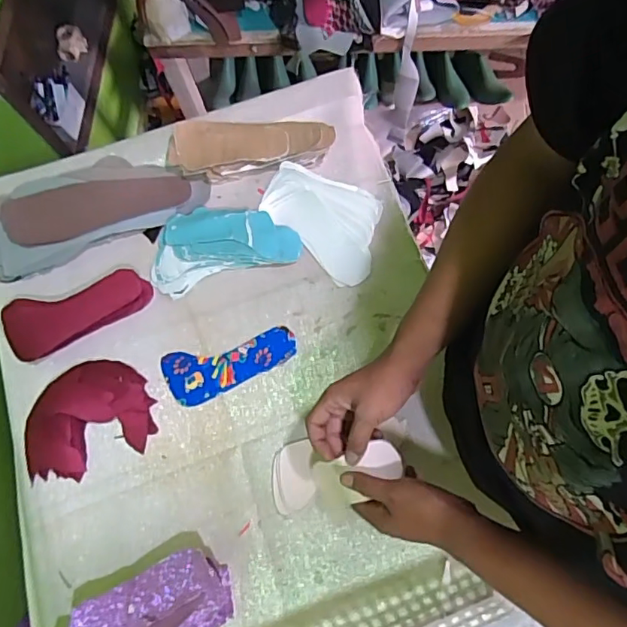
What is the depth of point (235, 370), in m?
0.719
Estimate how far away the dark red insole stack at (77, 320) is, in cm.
72.8
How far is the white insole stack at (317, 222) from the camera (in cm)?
78.6
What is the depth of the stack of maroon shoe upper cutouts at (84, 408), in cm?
69.8
